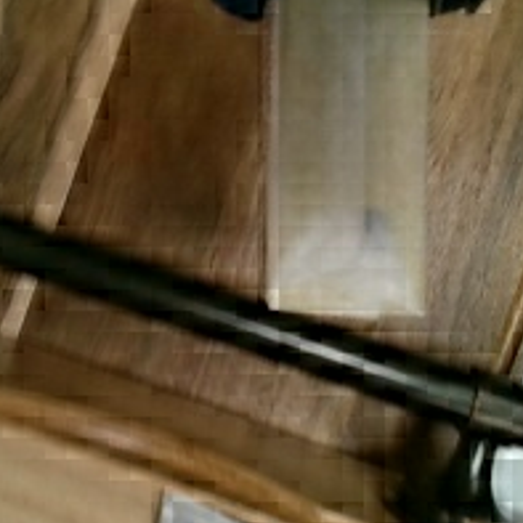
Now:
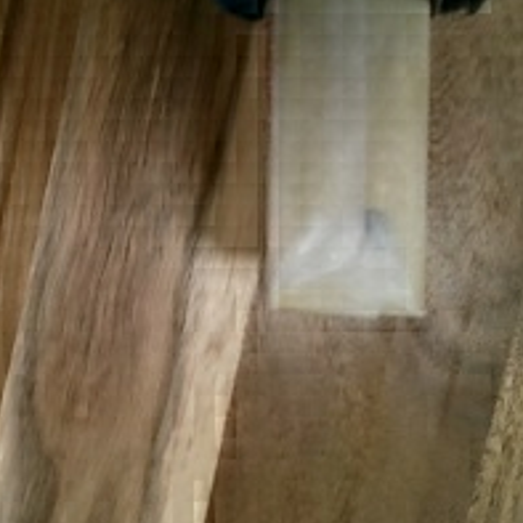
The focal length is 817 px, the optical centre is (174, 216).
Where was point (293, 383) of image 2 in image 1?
[165, 17]
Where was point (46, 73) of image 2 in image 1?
out of view
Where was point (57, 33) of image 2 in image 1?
out of view
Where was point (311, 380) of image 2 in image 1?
[176, 17]
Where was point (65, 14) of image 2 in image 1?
out of view
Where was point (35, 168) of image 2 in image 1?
out of view
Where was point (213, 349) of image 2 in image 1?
out of view
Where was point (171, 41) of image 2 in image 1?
out of view
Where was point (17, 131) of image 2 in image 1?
out of view
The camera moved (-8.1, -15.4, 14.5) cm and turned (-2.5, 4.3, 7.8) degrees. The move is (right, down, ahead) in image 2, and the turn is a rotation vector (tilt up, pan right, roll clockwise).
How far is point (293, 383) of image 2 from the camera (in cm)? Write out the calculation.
Match in image 1: (165, 17)
Lens distortion: small
Without the rotation = (165, 17) rotated by (2.5, -4.3, -7.8) degrees = (73, -15)
Disparity in y = -15 − 383 = -398 px
Pixels from centre = -15 − 216 = -231 px
Depth = (focal length × move down − pixels from centre × move ahead) ÷ disparity = (817 × (-15.4) − (-231) × 14.5) ÷ (-398) = (-12581.8 − (-3349.5)) ÷ (-398) = -9232.3 ÷ (-398) = 23.2 cm
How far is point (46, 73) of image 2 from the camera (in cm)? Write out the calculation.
Match in image 1: out of view, so can't triangulate
Depth ≈ 23.0 cm
